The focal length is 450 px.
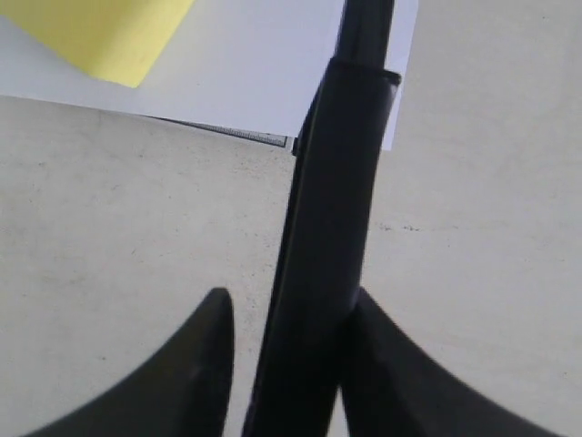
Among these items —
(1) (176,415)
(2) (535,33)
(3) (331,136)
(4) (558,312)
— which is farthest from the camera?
(4) (558,312)

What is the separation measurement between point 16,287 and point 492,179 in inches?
11.91

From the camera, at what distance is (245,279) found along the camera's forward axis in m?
0.284

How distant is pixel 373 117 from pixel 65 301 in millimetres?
263

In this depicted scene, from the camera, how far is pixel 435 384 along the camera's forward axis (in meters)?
0.074

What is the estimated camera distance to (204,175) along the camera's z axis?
0.273 m

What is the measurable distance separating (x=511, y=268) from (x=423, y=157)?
91 millimetres

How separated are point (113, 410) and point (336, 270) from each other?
0.162 feet

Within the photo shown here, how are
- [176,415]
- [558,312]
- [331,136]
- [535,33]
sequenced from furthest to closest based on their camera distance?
[558,312]
[535,33]
[331,136]
[176,415]

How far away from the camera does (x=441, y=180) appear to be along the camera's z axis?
0.274 m

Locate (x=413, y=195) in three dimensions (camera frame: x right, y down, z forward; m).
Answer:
(0.076, -0.003, 0.276)

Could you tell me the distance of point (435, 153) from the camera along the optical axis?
271mm

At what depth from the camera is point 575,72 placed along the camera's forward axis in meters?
0.264

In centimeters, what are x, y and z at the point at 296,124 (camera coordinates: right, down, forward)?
(0.3, -3.9, 23.0)

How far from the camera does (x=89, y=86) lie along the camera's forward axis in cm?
22.7

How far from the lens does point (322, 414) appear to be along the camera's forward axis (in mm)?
96

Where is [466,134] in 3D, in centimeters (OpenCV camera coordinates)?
(10.5, -3.9, 26.9)

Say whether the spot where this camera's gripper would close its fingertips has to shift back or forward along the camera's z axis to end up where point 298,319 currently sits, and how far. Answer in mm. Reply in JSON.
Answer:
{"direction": "back", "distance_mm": 24}

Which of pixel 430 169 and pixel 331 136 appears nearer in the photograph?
pixel 331 136

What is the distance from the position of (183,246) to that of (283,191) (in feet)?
0.234

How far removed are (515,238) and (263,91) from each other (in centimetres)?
18.1

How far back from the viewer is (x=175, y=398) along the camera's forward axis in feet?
0.225

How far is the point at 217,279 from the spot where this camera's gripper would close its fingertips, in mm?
171

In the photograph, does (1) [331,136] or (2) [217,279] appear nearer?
(1) [331,136]

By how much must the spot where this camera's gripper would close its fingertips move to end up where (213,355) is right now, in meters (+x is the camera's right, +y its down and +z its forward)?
(-0.015, 0.001, -0.026)

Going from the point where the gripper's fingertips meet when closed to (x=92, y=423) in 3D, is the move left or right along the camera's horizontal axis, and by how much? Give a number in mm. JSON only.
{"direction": "left", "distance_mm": 26}
